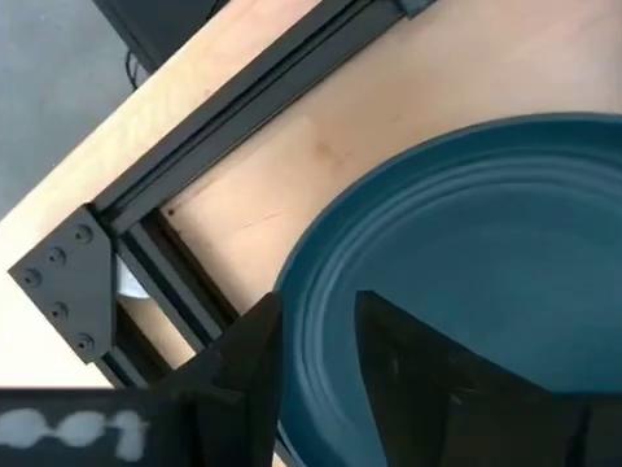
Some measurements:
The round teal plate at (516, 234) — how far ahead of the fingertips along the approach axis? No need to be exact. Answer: 5 centimeters
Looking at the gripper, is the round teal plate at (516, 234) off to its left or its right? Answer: Right
